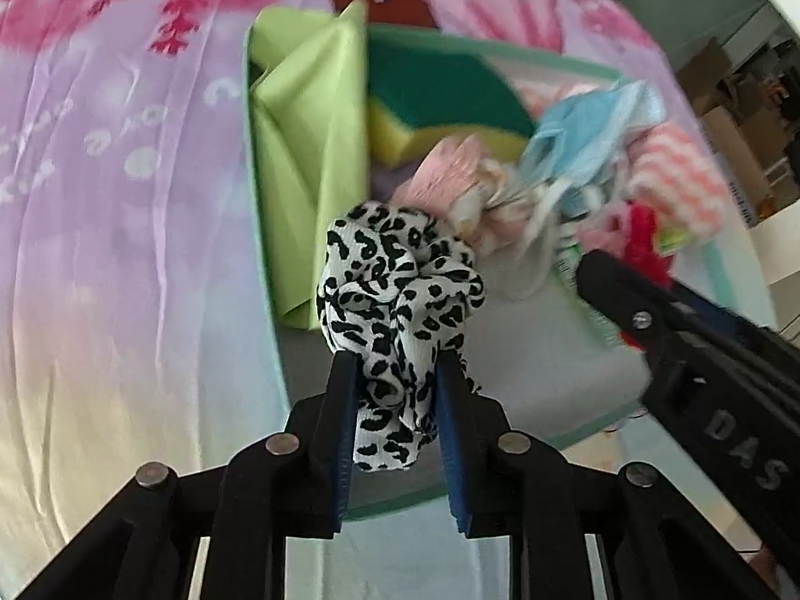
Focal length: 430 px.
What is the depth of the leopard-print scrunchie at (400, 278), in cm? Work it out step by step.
True size ≈ 8.1 cm
Edge pixels: (370, 469), (415, 210)
Apparent size = √((415 − 370)² + (469 − 210)²) = 263 px
Depth = focal length × true size / apparent size = 430 × 8.1 / 263 = 13.2 cm
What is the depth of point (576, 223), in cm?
18.6
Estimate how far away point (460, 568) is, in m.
0.15
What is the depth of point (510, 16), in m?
0.33
